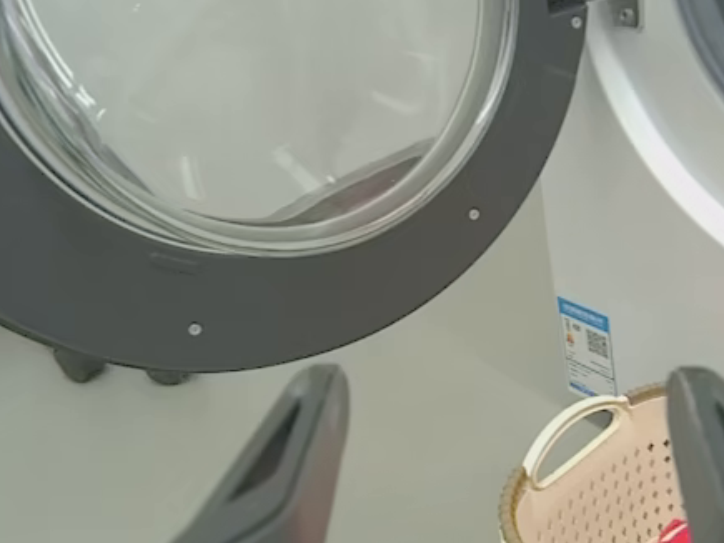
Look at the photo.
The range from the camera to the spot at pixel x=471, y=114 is fifty-two centimetres.
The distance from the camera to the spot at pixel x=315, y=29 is forty-seven centimetres.
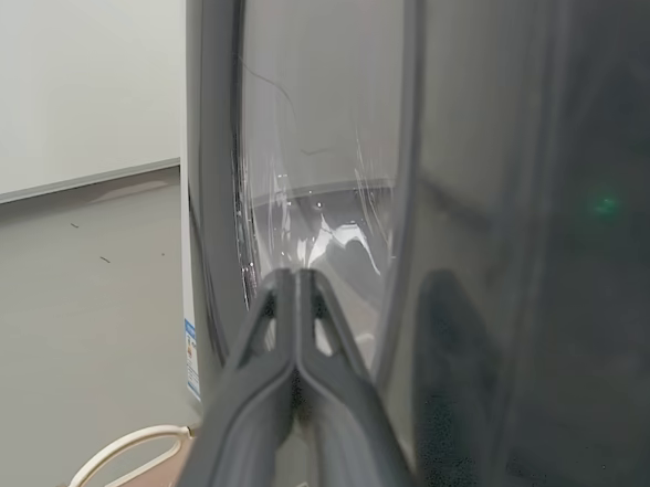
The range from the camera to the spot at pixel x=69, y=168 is ninety-nine centimetres.
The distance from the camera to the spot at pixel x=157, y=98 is one hundred six centimetres.
